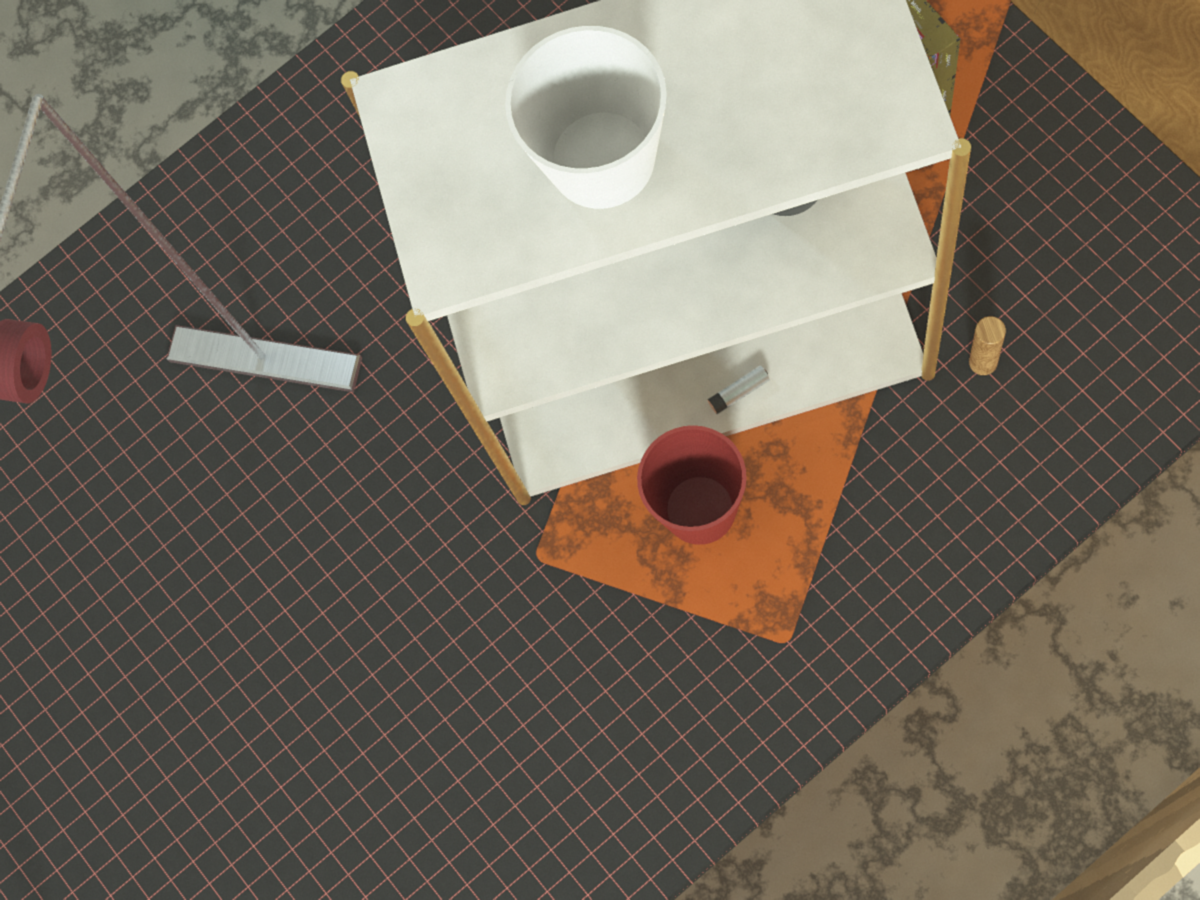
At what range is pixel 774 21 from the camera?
45.77 inches

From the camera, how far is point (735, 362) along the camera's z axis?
1.535m

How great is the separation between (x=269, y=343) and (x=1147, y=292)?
705 mm

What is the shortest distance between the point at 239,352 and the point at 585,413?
29.3cm

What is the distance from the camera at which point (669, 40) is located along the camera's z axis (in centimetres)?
116.7

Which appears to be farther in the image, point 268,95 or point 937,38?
point 268,95

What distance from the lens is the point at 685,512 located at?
4.963ft

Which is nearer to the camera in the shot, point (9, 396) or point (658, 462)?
point (9, 396)

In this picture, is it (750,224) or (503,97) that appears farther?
(750,224)

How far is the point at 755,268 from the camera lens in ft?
4.388

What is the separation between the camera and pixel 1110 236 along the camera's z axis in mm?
1543

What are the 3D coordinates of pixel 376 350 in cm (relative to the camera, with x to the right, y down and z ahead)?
(-18.3, -8.2, 158.8)

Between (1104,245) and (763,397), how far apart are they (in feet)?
0.980

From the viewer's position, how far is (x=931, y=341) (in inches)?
56.56

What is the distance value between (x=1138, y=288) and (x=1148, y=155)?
0.376 feet

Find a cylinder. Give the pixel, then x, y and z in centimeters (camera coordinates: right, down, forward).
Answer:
[987,345], at (29.1, -7.8, 145.6)

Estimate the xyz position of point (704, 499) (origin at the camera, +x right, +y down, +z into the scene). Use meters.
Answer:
(0.082, 0.039, 1.514)

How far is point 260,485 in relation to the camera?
1567 mm
